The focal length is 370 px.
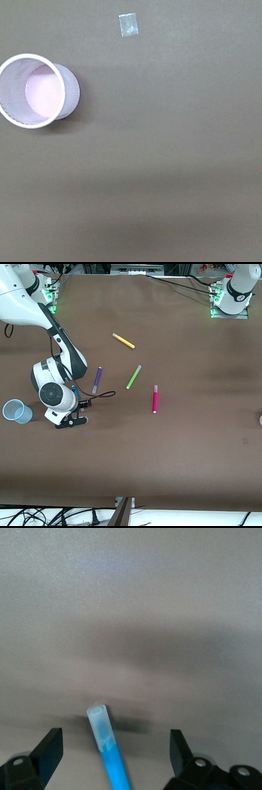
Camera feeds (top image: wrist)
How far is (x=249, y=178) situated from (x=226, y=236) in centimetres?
9.9

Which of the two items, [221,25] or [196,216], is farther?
[196,216]

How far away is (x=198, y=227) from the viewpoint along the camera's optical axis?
563 mm

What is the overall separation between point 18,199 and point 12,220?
3.7 centimetres

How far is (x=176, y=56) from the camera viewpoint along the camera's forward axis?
0.536m

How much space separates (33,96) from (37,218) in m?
0.190

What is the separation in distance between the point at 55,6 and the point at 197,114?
9.87 inches

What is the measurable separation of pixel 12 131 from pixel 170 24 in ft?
0.911

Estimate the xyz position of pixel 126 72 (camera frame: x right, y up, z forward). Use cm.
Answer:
(-0.6, 8.2, 54.4)

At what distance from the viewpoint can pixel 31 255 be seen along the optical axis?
1.932ft

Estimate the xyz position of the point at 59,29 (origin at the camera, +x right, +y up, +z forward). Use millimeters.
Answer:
(-100, 142, 543)

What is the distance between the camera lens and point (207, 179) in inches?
21.79

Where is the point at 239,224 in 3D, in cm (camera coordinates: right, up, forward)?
(16.7, -14.4, 55.8)

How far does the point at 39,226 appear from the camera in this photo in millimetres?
582

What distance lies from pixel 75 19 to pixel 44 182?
0.244 meters

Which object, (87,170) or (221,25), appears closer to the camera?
(221,25)

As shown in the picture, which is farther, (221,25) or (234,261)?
(234,261)

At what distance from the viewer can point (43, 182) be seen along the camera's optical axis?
57.3 centimetres

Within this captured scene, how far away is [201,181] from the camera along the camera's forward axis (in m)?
0.555

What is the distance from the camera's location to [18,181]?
22.68 inches

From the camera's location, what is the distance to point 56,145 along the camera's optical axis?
565mm
